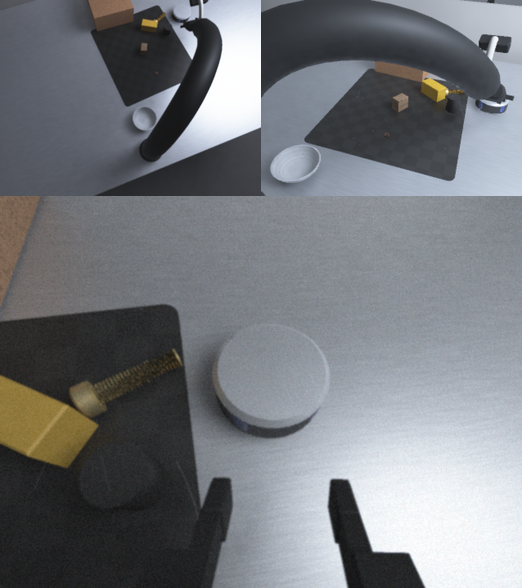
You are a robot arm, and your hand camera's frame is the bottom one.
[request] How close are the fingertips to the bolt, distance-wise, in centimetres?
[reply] 14.6
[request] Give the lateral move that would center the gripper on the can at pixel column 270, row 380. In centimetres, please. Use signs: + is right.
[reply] -0.8
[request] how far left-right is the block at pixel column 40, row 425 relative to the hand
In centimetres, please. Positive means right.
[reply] -13.9
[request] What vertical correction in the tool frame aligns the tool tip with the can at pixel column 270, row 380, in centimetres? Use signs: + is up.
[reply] 2.3
